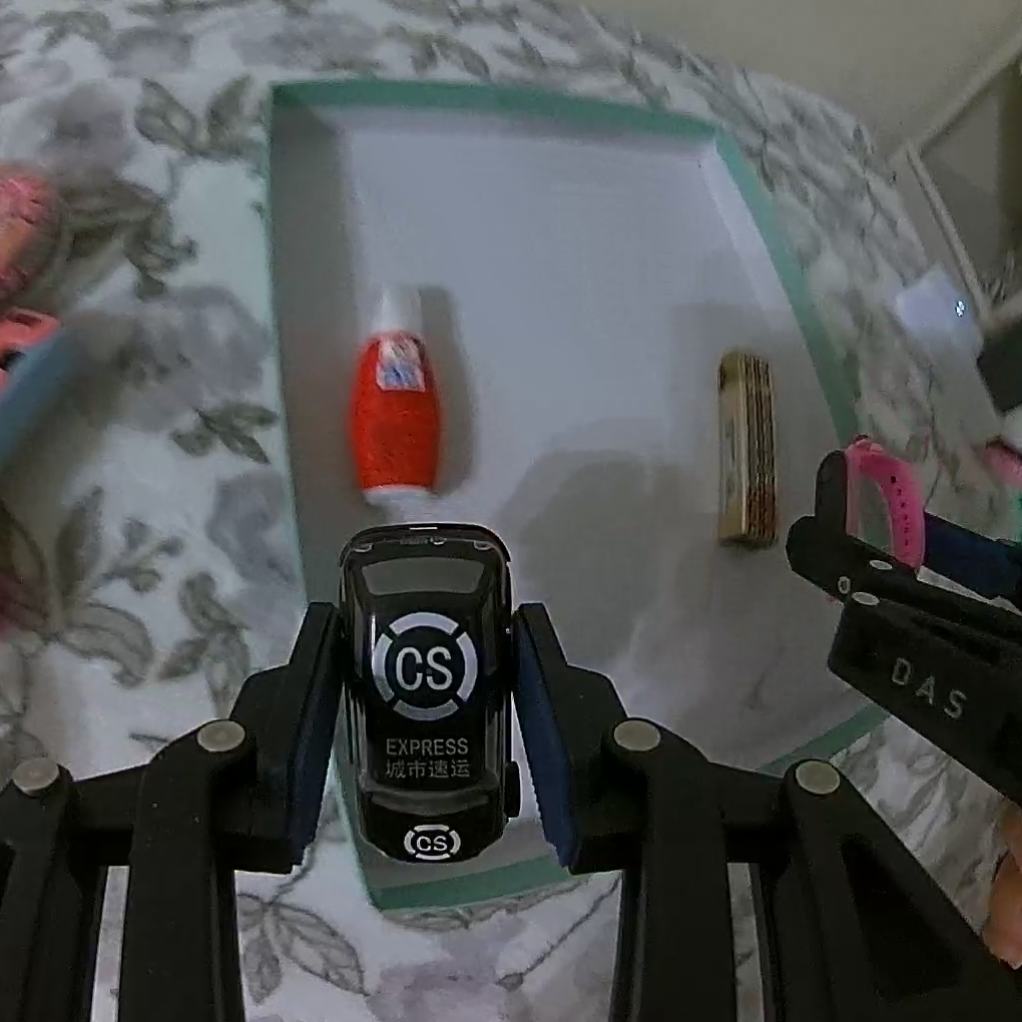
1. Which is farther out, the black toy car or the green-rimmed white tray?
The green-rimmed white tray
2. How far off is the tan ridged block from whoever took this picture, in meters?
0.213 meters
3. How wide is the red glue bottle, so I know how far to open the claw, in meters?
0.028 meters
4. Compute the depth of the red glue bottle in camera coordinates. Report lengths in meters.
0.187 meters
